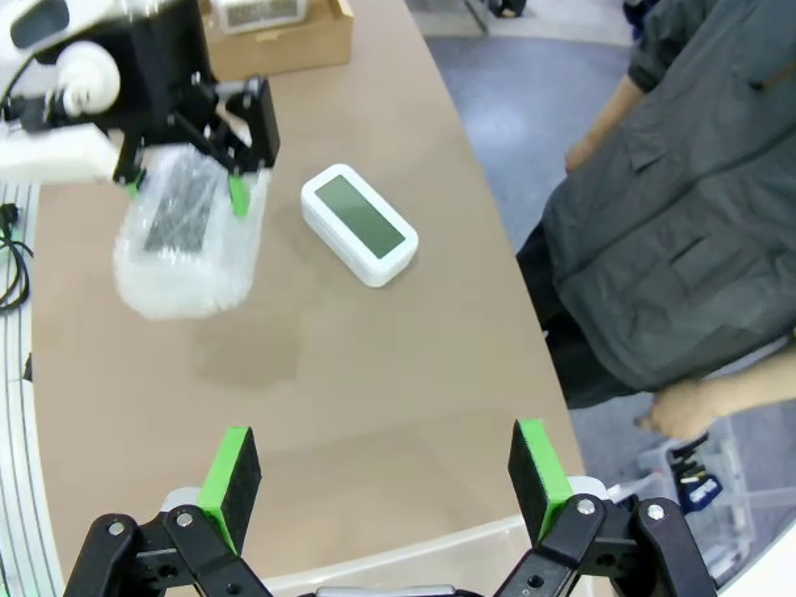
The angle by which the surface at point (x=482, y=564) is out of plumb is 89 degrees.
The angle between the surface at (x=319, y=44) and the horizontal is 88 degrees.
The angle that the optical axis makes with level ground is 68 degrees.
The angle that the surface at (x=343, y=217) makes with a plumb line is 89 degrees.
